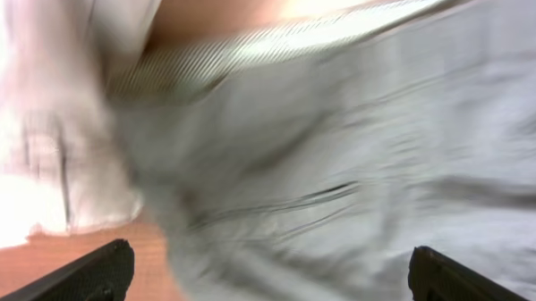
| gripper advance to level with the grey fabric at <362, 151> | 11 centimetres |
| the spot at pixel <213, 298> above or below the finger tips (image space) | below |
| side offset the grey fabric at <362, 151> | 6 centimetres to the right |
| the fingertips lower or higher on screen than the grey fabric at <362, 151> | lower |
